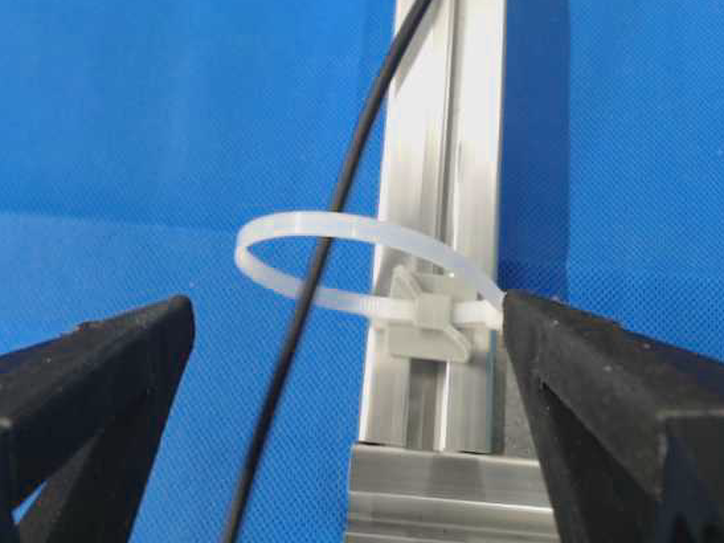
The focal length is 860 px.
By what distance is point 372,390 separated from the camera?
0.20m

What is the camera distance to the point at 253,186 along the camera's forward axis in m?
0.25

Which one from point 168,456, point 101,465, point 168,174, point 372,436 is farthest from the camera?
point 168,174

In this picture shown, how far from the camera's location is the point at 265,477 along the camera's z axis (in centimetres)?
21.7

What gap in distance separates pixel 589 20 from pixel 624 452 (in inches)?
7.69

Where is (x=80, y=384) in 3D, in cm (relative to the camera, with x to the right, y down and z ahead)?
(-3.3, 1.3, 10.1)

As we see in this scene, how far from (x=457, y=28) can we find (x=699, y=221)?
8.5 centimetres

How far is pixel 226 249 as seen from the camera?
0.786ft

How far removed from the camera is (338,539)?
0.691 ft

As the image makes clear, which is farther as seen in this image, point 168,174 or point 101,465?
point 168,174

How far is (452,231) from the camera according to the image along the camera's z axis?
0.21 metres

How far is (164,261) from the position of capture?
9.40 inches

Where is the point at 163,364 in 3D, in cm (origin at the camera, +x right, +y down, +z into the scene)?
(-3.2, 1.5, 13.9)

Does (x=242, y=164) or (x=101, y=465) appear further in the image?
(x=242, y=164)

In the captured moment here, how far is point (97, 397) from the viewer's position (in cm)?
10.7

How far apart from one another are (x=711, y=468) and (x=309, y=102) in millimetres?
196

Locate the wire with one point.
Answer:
(268, 419)

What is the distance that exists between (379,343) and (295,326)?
0.116ft
